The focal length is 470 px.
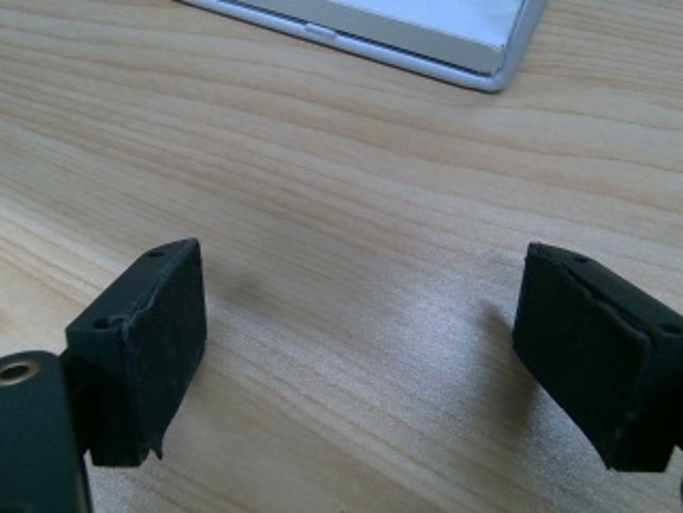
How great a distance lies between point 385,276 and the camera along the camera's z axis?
11.1cm

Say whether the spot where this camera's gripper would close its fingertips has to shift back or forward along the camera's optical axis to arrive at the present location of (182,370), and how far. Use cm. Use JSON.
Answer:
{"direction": "back", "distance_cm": 3.5}

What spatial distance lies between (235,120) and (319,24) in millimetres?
42

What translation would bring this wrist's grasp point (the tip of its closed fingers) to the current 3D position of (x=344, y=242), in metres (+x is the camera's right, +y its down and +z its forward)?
(-0.004, -0.010, 0.003)

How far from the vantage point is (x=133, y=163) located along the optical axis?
12.4 centimetres

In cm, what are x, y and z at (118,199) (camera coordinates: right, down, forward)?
(-5.8, -1.5, 11.9)

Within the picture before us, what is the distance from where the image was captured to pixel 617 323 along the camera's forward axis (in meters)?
0.066

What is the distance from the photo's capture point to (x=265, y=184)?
123 mm

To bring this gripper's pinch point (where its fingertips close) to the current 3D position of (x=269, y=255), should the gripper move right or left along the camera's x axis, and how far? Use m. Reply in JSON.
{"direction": "left", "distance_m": 0.022}

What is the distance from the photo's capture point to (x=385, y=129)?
5.25 inches

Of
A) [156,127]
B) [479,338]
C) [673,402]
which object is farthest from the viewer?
[156,127]

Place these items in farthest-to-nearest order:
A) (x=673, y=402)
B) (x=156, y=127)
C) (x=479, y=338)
(x=156, y=127) > (x=479, y=338) > (x=673, y=402)

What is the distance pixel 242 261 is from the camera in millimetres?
112

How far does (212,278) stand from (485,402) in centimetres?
6.7

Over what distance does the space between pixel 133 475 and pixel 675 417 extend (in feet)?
0.301

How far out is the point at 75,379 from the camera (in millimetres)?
62

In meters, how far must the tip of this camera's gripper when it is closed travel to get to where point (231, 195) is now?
0.041

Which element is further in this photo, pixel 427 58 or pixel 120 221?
pixel 427 58

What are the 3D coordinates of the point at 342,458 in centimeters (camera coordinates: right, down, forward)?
(0.0, 4.0, 9.2)

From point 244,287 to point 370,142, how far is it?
0.055 meters

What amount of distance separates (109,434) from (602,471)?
9.1 cm

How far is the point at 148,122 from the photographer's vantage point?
0.432 feet

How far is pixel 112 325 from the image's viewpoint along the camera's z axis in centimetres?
6.0

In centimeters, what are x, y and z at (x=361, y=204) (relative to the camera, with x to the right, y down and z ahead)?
(0.5, -1.4, 12.1)

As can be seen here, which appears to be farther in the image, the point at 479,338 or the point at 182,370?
the point at 479,338
